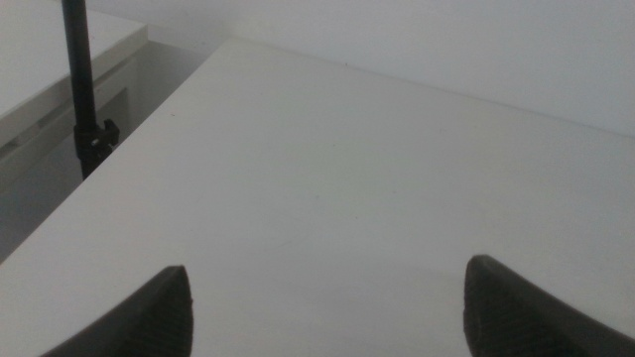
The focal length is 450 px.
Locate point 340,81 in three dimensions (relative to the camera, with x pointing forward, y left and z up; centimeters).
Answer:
(56.9, -2.3, 12.6)

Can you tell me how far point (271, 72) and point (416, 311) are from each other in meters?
0.363

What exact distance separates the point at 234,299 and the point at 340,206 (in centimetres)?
12.4

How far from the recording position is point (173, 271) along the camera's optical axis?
10.9 cm

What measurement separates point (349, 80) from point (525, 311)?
1.679ft

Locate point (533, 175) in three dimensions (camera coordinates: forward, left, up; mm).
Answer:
(457, -213, 6)

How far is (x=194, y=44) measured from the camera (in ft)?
2.066

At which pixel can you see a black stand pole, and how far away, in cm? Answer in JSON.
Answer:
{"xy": [81, 89], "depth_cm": 37.4}

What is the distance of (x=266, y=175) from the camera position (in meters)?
0.382

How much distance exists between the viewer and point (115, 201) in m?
0.328

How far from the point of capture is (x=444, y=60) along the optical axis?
60.4cm

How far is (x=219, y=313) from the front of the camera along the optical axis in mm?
269

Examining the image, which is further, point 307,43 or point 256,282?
point 307,43

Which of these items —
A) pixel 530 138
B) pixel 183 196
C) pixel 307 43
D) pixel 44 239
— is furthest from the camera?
pixel 307 43

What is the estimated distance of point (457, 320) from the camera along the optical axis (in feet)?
0.962

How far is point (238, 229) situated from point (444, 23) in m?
0.411

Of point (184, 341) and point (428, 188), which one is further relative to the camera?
point (428, 188)

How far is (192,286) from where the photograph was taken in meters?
0.280
